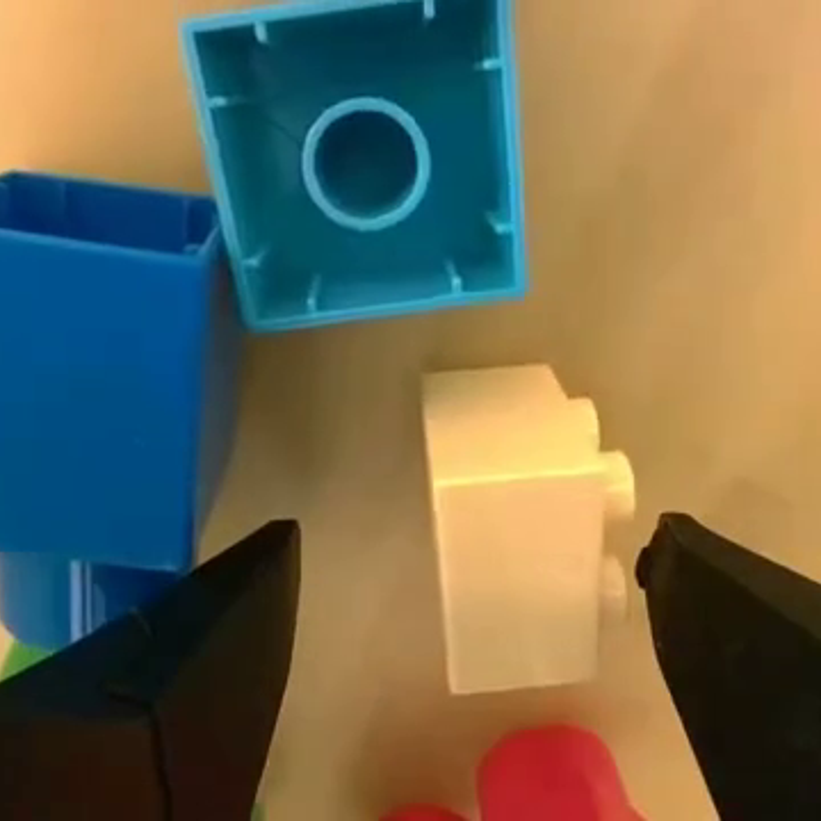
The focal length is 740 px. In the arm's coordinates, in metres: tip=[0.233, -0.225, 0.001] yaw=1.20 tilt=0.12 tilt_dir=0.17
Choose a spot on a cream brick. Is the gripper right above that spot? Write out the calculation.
Cream brick: pixel (516, 530)
Spot straight below the gripper: (471, 546)
Gap right in the image ≈ 0.003 m
Gap up in the image ≈ 0.015 m
Image right, in the arm's axes = (cos(yaw), sin(yaw)) = (cos(1.20), sin(1.20)) = (0.362, 0.932)
Image up, in the arm's axes = (-sin(yaw), cos(yaw)) = (-0.932, 0.362)
Move = gap right × image right + gap up × image up = 0.003 × (0.362, 0.932) + 0.015 × (-0.932, 0.362) = (-0.013, 0.008) m
Goal = tip + move = (0.233, -0.225) + (-0.013, 0.008) = (0.220, -0.217) m
Length of the move = √((-0.013)² + 0.008²) = 0.015 m
Lined up (within 0.02 m)? 0.015 < 0.02, so yes
